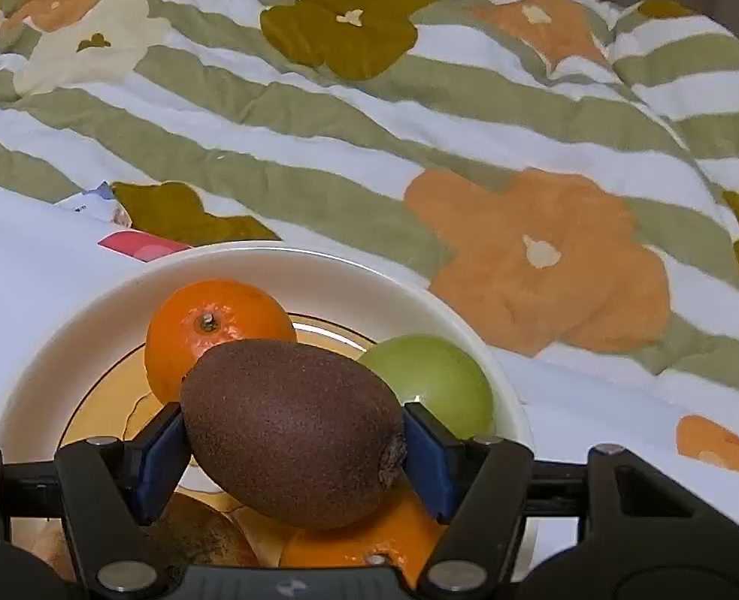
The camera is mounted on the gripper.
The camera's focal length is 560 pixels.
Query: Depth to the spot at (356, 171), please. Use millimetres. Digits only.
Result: 571
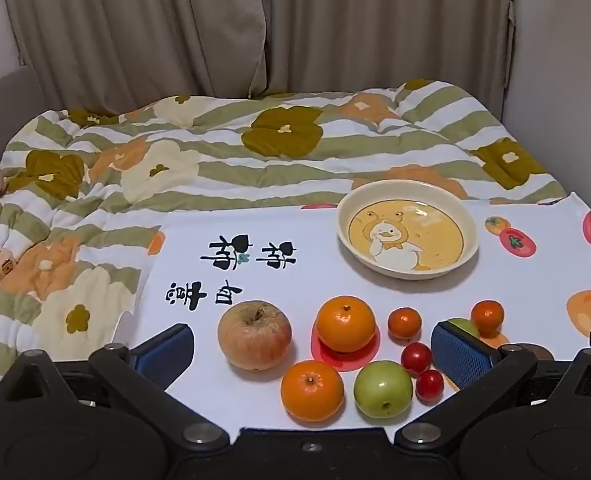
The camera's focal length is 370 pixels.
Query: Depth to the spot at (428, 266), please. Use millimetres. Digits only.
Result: 452
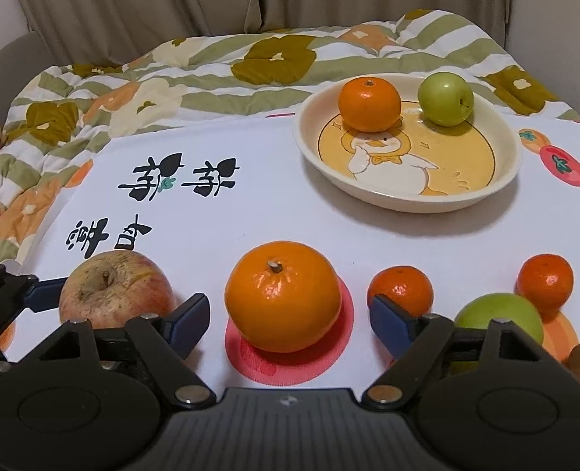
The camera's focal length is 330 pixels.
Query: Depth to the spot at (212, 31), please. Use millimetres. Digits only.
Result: 1079
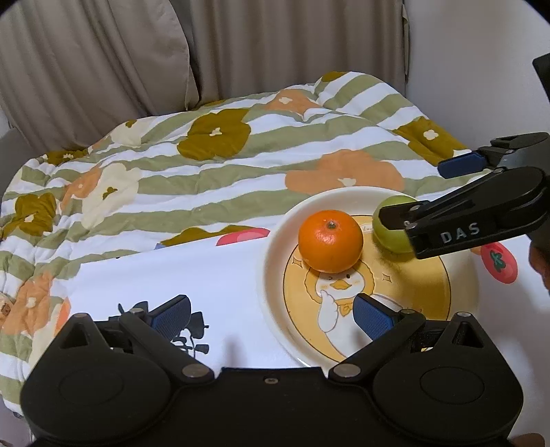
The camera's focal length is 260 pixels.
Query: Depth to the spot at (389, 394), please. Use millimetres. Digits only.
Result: 48
